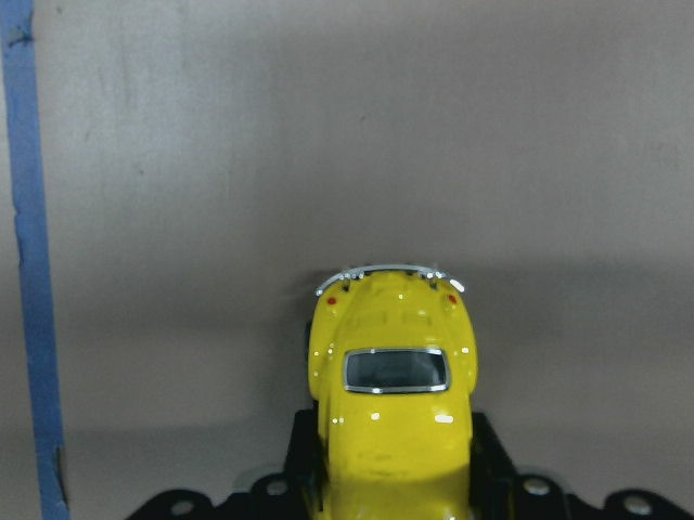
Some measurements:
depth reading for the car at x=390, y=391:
12.3 centimetres
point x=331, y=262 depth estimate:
15.4 centimetres
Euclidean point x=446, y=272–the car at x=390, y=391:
4.4 centimetres
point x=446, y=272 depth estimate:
15.2 centimetres
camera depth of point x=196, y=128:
15.1 centimetres
